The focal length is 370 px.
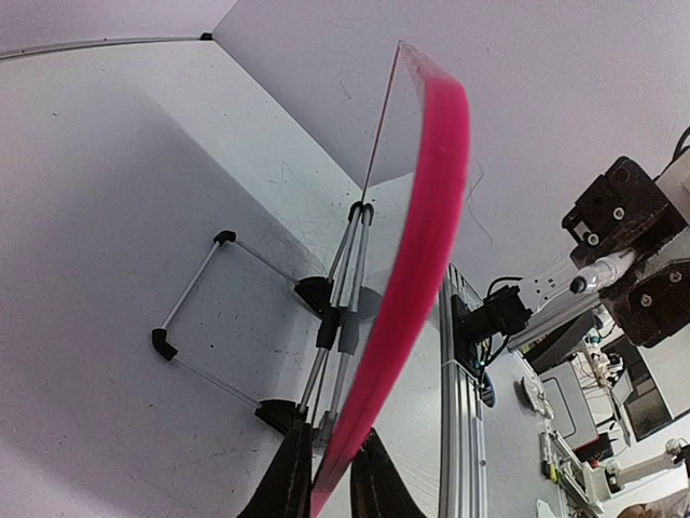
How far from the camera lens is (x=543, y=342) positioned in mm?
1174

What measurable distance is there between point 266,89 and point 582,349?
9.961 ft

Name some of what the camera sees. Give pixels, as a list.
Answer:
- wire stand (194, 286)

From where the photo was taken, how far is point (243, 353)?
0.305m

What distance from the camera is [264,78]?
699 millimetres

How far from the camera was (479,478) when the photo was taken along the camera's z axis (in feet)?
1.421

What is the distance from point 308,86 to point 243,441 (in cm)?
65.3

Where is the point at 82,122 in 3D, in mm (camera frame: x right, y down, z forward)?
(-255, -131, 294)

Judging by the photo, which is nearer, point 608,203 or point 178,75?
point 608,203

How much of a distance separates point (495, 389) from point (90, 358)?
0.715m

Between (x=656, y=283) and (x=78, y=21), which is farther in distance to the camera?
(x=78, y=21)

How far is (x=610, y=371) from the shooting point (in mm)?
2261

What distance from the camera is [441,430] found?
1.516 feet

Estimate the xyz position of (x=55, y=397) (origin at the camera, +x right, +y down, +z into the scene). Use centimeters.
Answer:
(-17.2, 8.9, 16.8)

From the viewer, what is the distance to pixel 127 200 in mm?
297

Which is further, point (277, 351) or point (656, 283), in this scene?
point (277, 351)

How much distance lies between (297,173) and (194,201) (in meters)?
0.236

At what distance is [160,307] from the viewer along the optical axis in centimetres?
26.8
